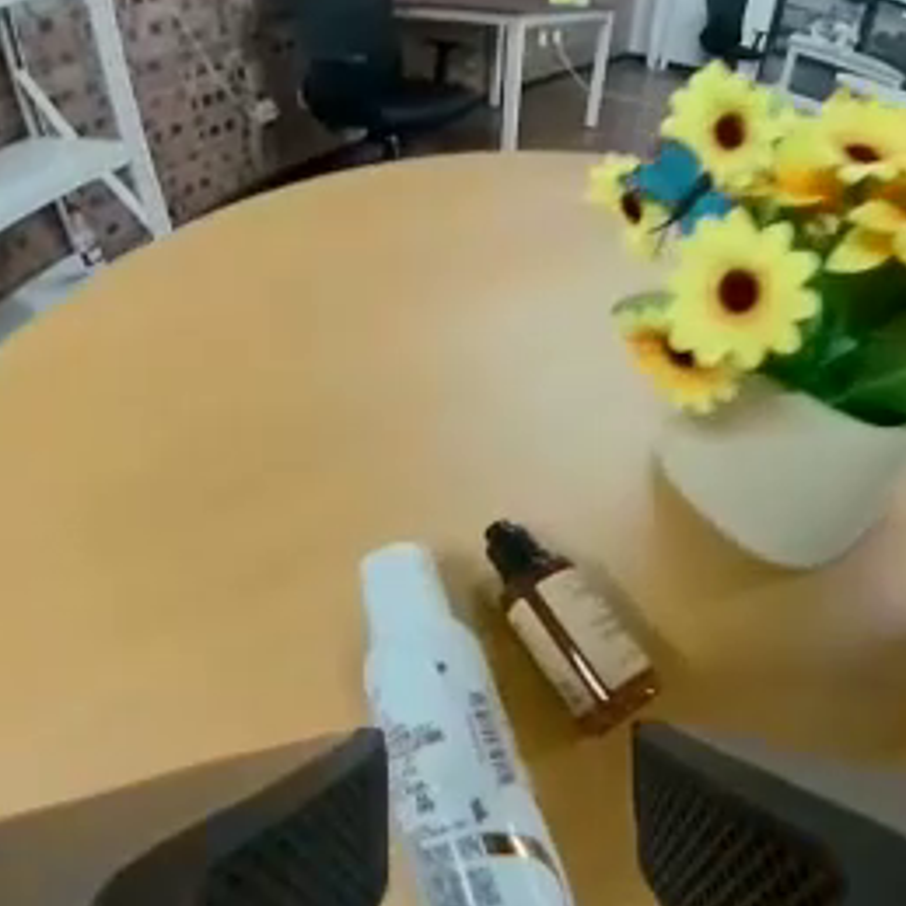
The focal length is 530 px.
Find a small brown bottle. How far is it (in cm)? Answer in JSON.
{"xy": [582, 648], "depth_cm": 15.6}
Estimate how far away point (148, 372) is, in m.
0.269
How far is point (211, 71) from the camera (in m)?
1.559
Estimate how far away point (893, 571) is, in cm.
21.4
